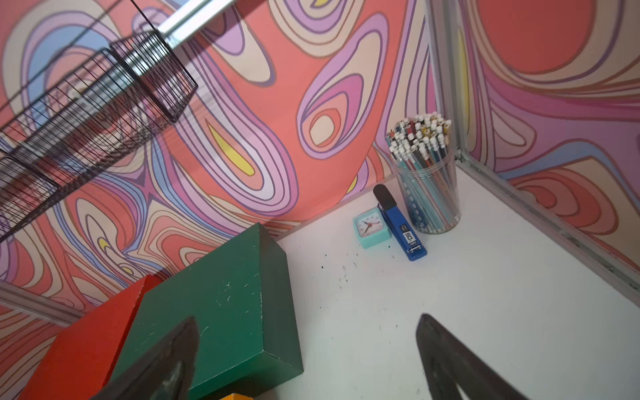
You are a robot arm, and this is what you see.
**Measuring distance in pixels from the image's bottom edge, which of the teal clock or the dark green shoebox is closer?**
The dark green shoebox.

**If the teal clock and the dark green shoebox traded places in a tray, with the dark green shoebox moving to where the teal clock is, which way in the image would the dark green shoebox move, right or left?**
Right.

**Is it wrong to say that the teal clock sits left of the dark green shoebox from the camera's point of view?**
Yes.

